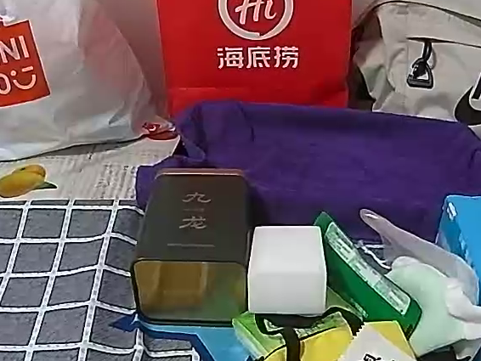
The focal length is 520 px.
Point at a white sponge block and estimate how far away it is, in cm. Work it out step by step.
Pixel: (286, 270)
Edges: (248, 271), (326, 271)
Size in the image = 326 - 248 = 78 px
True size: about 4.9 cm
Depth = focal length * true size / size in the image = 520 * 4.9 / 78 = 32.7 cm
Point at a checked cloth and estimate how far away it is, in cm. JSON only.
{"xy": [48, 313], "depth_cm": 39.0}
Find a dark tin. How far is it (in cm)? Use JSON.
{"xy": [193, 245], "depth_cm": 35.5}
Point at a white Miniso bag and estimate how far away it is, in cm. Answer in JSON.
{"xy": [23, 32], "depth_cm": 47.7}
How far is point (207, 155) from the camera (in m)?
0.572
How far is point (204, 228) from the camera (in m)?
0.367
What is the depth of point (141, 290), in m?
0.368
